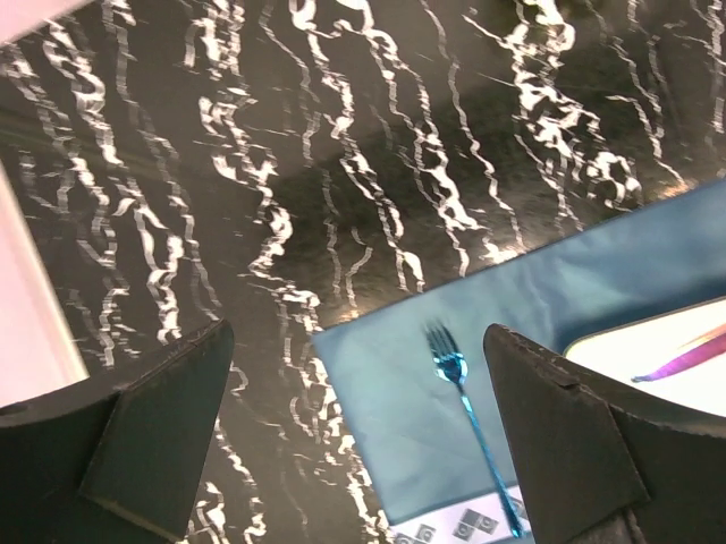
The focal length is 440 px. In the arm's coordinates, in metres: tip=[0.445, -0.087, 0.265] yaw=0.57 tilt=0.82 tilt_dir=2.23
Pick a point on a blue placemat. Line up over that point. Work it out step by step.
Blue placemat: pixel (653, 261)
Spot straight below the gripper: (388, 283)
Gap right in the image ≈ 0.225 m
Gap up in the image ≈ 0.023 m
Image right, in the arm's axes = (cos(yaw), sin(yaw)) = (cos(0.57), sin(0.57)) = (0.842, 0.540)
Image up, in the arm's axes = (-sin(yaw), cos(yaw)) = (-0.540, 0.842)
Move = gap right × image right + gap up × image up = 0.225 × (0.842, 0.540) + 0.023 × (-0.540, 0.842) = (0.177, 0.141) m
Target = tip + move = (0.445, -0.087) + (0.177, 0.141) = (0.622, 0.054) m
Length of the move = √(0.177² + 0.141²) = 0.226 m
Already lined up (within 0.02 m)? 0.226 ≥ 0.02, so no
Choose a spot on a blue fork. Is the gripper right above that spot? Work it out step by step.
Blue fork: pixel (449, 362)
Spot straight below the gripper: (388, 283)
Gap right in the image ≈ 0.057 m
Gap up in the image ≈ -0.071 m
Image right, in the arm's axes = (cos(yaw), sin(yaw)) = (cos(0.57), sin(0.57)) = (0.842, 0.540)
Image up, in the arm's axes = (-sin(yaw), cos(yaw)) = (-0.540, 0.842)
Move = gap right × image right + gap up × image up = 0.057 × (0.842, 0.540) + (-0.071) × (-0.540, 0.842) = (0.086, -0.029) m
Target = tip + move = (0.445, -0.087) + (0.086, -0.029) = (0.531, -0.116) m
Length of the move = √(0.086² + (-0.029)²) = 0.091 m
Lined up (within 0.02 m)? 0.091 ≥ 0.02, so no
